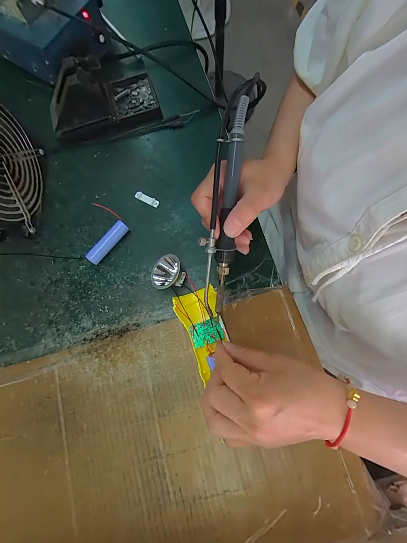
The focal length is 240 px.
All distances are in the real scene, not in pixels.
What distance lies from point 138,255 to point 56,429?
0.218 m

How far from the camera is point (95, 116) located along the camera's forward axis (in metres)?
0.333

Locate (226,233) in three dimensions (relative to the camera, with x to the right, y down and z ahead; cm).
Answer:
(2.1, -3.5, 22.5)

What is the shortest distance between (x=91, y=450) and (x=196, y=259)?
24.6 cm

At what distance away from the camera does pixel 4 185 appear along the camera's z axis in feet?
0.873

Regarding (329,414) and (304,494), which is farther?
(304,494)

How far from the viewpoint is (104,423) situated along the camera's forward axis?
26.5cm

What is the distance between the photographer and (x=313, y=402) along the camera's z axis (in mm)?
180

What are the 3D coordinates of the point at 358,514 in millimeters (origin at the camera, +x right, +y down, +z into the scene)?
(153, 240, 234)

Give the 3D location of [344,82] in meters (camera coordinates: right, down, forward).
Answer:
(0.113, -0.151, 0.195)

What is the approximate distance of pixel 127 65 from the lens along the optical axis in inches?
14.90

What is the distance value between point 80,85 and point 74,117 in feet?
0.153

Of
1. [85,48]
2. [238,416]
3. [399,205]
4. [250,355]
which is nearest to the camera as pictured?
[399,205]

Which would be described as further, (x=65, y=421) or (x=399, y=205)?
(x=65, y=421)

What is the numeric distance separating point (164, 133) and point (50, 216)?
0.202 meters

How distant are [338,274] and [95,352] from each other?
0.907 feet

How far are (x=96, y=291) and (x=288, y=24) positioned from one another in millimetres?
1439

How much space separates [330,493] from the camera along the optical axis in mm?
243

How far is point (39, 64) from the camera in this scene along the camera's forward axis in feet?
1.004

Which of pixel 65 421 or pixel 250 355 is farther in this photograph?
pixel 65 421

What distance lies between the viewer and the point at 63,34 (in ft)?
0.983

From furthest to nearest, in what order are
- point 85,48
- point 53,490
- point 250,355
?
point 85,48 → point 53,490 → point 250,355

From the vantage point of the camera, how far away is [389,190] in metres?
0.177
